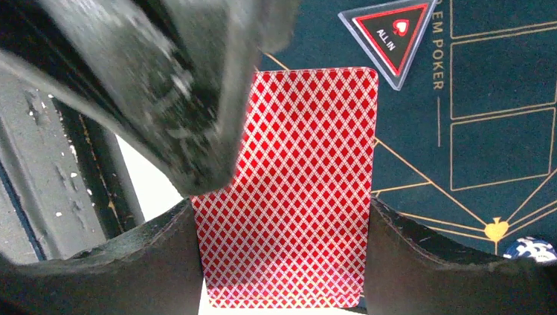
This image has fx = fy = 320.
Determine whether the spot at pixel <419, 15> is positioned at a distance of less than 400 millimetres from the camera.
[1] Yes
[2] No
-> [1] Yes
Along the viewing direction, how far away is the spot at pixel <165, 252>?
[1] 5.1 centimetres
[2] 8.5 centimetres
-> [2] 8.5 centimetres
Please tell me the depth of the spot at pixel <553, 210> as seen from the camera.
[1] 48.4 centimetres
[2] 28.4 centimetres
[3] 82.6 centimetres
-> [2] 28.4 centimetres
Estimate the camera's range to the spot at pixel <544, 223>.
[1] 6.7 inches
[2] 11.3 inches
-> [2] 11.3 inches
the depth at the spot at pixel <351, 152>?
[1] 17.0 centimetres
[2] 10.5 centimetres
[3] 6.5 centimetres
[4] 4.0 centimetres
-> [2] 10.5 centimetres
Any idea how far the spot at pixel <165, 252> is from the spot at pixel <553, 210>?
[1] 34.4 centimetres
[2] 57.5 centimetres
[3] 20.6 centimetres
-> [1] 34.4 centimetres
